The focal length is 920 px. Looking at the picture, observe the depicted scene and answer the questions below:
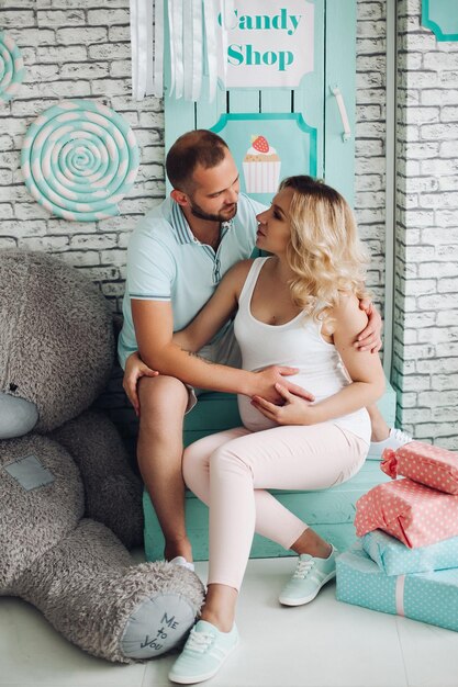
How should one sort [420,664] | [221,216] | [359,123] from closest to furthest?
[420,664] → [221,216] → [359,123]

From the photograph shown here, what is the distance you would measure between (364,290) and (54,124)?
116cm

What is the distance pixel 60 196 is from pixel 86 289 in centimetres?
33

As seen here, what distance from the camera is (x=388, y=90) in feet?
9.94

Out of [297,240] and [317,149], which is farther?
[317,149]

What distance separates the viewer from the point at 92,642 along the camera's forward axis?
2137 millimetres

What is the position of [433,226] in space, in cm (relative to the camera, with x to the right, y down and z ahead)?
(67, -38, 299)

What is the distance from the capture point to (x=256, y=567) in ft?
8.63

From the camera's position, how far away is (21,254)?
9.49 feet

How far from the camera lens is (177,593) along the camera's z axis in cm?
215

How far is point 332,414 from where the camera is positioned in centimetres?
247

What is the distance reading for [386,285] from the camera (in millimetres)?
3186

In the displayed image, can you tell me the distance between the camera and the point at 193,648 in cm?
211

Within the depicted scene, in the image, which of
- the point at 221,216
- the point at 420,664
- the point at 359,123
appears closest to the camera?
the point at 420,664

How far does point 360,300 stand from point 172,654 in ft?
3.43

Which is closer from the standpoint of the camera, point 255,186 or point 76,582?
point 76,582

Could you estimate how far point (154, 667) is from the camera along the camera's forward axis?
7.06 ft

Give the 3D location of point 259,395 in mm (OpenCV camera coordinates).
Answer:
(84, 142, 2496)

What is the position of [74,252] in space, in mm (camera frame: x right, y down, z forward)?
(-524, -307, 3109)

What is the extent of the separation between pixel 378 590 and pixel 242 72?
165cm

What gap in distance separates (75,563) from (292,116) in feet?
5.12

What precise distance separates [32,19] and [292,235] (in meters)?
1.20

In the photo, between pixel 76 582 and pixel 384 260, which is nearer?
pixel 76 582
